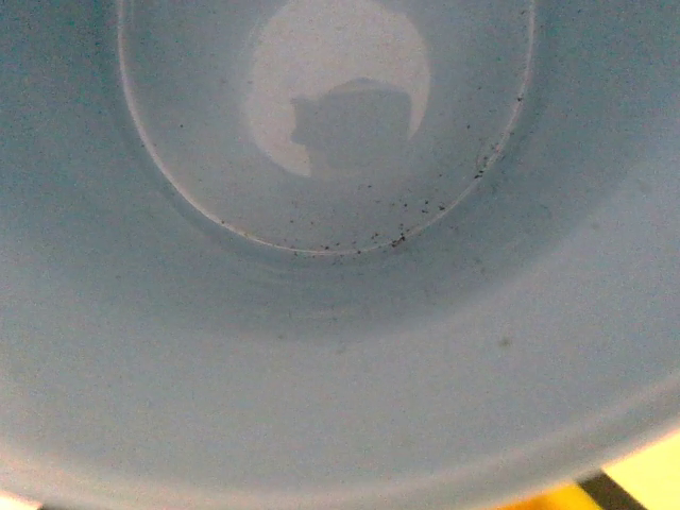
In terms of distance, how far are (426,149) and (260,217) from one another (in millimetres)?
41

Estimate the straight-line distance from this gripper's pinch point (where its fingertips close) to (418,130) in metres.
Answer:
0.07

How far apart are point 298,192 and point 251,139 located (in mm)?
17

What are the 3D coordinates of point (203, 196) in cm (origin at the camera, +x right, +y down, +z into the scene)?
(-2.9, -1.3, 9.2)

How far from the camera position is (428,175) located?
0.10 m

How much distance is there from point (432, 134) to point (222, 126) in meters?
0.05

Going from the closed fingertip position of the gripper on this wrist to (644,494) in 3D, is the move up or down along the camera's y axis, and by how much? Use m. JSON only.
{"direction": "down", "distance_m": 0.026}

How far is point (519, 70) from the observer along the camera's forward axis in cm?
9.3

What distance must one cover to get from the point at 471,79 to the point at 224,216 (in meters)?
0.06

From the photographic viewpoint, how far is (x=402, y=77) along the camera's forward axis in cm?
9.6

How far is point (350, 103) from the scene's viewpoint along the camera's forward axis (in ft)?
0.31

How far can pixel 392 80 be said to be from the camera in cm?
9.6

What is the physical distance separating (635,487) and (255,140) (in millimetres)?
130

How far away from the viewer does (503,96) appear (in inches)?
3.71

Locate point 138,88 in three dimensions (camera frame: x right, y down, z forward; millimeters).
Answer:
(-41, -36, 88)

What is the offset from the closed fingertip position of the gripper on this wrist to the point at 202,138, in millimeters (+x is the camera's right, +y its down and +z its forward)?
(-30, -62, 1)

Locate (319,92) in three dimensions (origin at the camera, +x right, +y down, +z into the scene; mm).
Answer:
(-3, -38, 96)

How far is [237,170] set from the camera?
0.10 m

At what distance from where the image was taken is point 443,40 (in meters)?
0.10

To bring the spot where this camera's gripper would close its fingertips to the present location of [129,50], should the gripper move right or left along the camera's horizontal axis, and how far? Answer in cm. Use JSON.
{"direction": "left", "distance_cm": 4.4}

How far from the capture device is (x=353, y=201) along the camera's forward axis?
9.7cm

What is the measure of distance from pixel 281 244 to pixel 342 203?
17 millimetres
